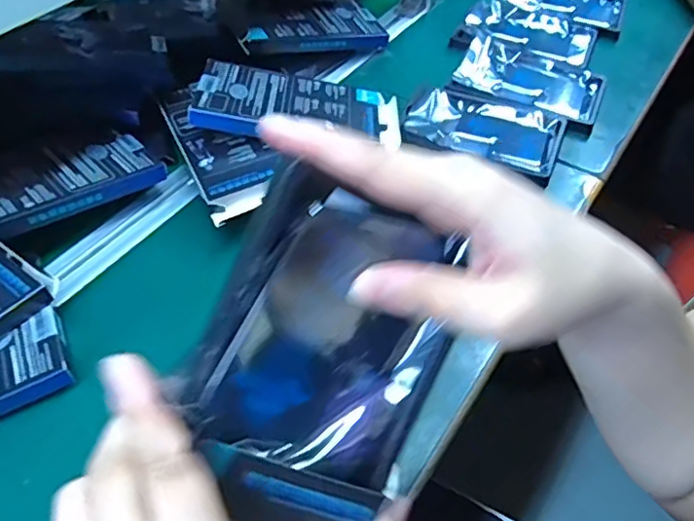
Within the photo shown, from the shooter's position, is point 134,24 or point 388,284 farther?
point 134,24

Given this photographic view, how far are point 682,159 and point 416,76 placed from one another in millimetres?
402

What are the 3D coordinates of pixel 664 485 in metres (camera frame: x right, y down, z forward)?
(0.193, 0.136, 0.346)

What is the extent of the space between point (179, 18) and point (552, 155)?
427 millimetres

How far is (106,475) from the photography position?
229 mm

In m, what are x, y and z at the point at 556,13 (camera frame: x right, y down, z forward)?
(0.263, -0.310, 0.699)

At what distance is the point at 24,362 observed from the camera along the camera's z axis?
42.8 centimetres

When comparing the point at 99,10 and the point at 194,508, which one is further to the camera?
the point at 99,10

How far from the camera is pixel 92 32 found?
1.946 ft

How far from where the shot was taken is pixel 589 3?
72.8cm

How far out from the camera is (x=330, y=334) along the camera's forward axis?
24.4cm

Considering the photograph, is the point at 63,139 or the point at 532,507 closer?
the point at 63,139

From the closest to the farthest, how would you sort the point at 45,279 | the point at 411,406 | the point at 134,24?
the point at 411,406, the point at 45,279, the point at 134,24

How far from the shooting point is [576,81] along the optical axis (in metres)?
0.619

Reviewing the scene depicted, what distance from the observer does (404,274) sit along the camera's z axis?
0.227 meters

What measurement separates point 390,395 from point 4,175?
15.91 inches

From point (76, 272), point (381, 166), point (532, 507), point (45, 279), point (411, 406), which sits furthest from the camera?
point (532, 507)

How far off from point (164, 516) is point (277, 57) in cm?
51.5

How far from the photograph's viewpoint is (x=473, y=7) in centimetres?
70.5

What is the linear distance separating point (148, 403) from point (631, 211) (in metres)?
0.846

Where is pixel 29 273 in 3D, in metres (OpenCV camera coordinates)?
(-0.225, 0.008, 0.456)

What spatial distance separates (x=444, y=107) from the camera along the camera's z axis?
598 millimetres

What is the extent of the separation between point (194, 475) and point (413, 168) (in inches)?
5.22
